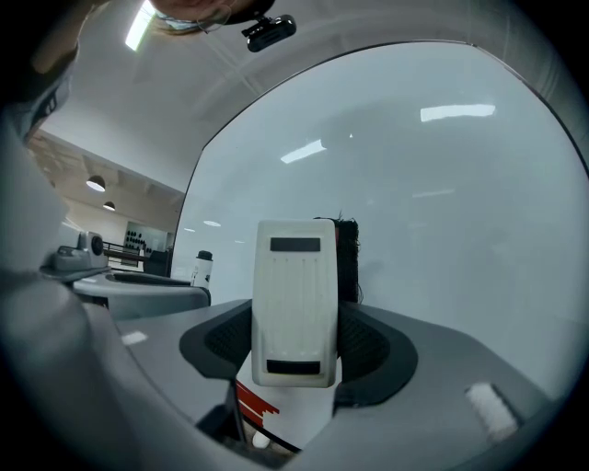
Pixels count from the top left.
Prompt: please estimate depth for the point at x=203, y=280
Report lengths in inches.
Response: approx. 4.1 in

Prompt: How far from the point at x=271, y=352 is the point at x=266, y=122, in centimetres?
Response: approx. 41.6 cm

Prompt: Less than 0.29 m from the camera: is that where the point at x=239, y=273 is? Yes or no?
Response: yes

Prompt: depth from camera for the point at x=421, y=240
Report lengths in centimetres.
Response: approx. 9.9 cm

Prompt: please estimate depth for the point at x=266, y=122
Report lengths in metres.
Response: approx. 0.290 m

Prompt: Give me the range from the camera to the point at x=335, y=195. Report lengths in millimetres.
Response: approx. 155 mm

